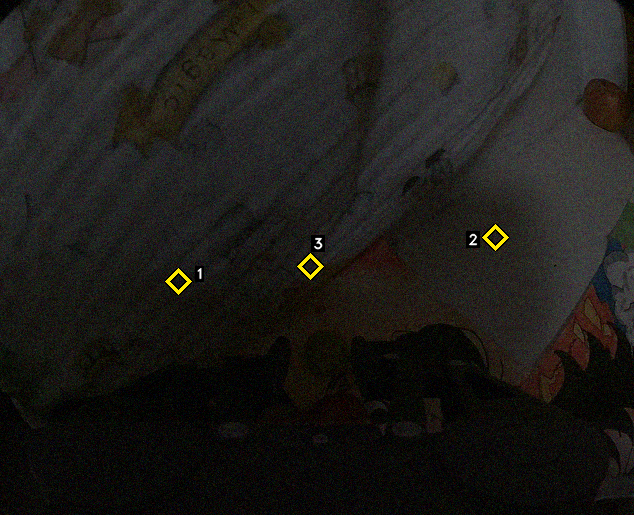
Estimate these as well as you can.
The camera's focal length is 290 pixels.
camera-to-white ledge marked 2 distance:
0.17 metres.
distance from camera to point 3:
0.15 metres.
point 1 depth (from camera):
0.11 metres.
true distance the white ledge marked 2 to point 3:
0.13 metres.
